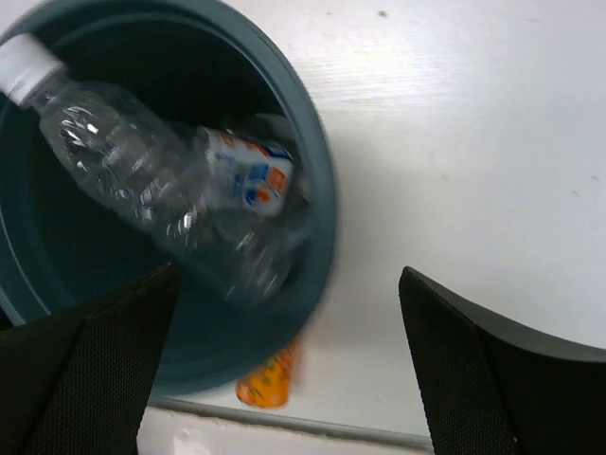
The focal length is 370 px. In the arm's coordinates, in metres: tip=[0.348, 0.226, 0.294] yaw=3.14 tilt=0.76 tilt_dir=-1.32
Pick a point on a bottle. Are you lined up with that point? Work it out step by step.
Bottle: at (125, 158)
Spot straight below the gripper: (308, 254)
Offset right in the picture ≈ -0.127 m
Offset up in the picture ≈ 0.050 m
Picture right, in the arm's axes = (cos(yaw), sin(yaw)) = (cos(3.14), sin(3.14)) = (-1.000, 0.002)
Picture up, in the arm's axes = (-sin(yaw), cos(yaw)) = (-0.002, -1.000)
Move = offset right · picture right + offset up · picture up = -0.127 · (-1.000, 0.002) + 0.050 · (-0.002, -1.000) = (0.127, -0.050) m
Goal = tip + move = (0.348, 0.226) + (0.127, -0.050) = (0.475, 0.176) m
Length of the move = √(0.127² + (-0.050)²) = 0.136 m
Lined up (within 0.02 m)? 0.136 ≥ 0.02, so no
